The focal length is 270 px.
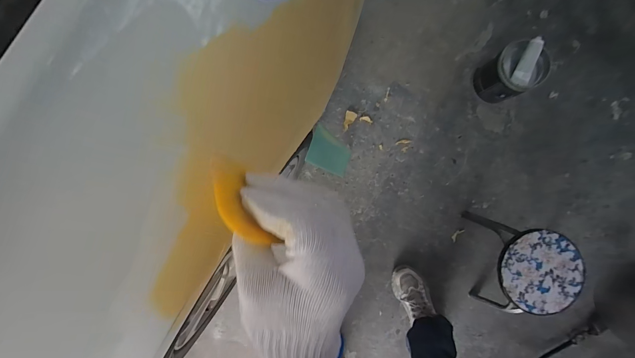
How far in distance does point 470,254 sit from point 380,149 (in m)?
0.478

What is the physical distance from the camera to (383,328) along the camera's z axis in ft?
3.071

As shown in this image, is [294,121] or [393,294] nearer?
[294,121]

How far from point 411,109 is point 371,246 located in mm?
498

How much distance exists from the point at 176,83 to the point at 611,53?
4.564ft

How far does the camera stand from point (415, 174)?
0.951 meters

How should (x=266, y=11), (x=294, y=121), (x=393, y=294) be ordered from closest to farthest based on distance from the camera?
1. (x=266, y=11)
2. (x=294, y=121)
3. (x=393, y=294)

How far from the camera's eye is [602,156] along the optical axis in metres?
0.963

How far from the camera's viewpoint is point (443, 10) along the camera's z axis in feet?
3.131

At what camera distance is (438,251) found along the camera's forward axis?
93.2 cm

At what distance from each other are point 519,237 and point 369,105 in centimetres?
59.2

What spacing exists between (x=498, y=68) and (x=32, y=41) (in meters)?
1.022

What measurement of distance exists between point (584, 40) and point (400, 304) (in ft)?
3.744

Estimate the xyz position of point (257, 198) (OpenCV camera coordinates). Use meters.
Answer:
(-0.037, 0.012, 0.168)

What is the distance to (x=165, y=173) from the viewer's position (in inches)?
7.47

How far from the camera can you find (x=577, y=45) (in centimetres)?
98.3

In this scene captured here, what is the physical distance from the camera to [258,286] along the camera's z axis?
0.173 m

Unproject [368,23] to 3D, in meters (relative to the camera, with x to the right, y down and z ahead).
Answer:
(0.176, -0.532, 0.935)

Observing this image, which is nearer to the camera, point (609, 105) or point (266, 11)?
point (266, 11)

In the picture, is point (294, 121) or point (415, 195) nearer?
point (294, 121)

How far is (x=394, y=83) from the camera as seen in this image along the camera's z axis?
946 mm

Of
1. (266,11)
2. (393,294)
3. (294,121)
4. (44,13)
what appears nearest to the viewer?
(44,13)

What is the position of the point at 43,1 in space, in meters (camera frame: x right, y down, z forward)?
(-0.130, -0.084, 0.129)
